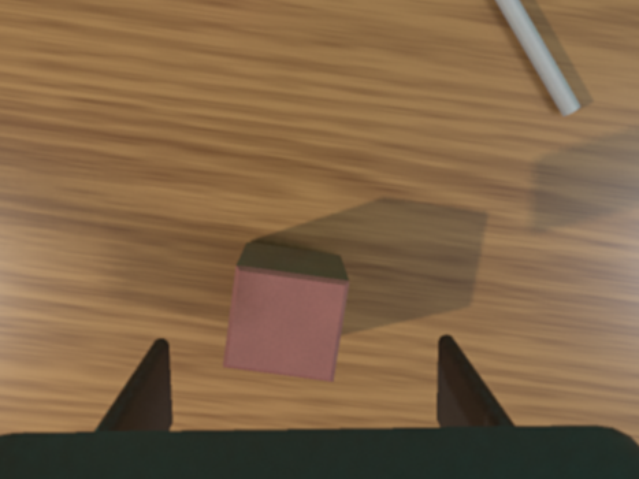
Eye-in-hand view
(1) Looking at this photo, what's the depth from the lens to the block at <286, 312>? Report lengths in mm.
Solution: About 213 mm
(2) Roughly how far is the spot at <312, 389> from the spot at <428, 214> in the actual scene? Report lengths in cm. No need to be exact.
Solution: About 8 cm
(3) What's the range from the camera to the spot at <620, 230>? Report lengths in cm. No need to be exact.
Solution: About 26 cm
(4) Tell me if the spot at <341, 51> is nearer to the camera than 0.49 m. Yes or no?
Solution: Yes
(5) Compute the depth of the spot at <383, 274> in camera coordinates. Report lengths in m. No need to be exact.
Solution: About 0.26 m
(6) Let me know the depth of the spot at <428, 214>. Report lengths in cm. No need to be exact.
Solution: About 26 cm
